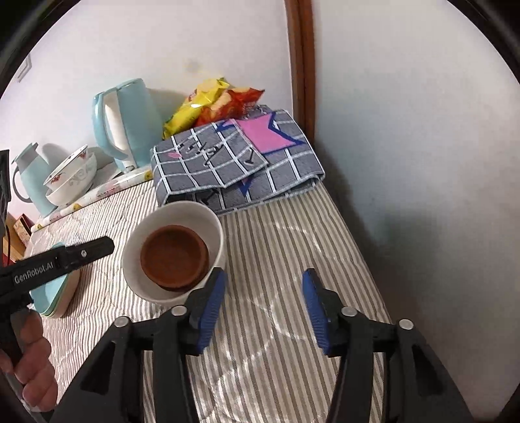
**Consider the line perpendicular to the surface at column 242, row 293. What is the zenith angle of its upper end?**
~0 deg

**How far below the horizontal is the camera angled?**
~49 deg

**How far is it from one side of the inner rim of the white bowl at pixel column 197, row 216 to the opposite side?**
~0.111 m

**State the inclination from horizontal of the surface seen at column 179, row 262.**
~14 deg

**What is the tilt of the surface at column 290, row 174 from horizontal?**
~32 deg

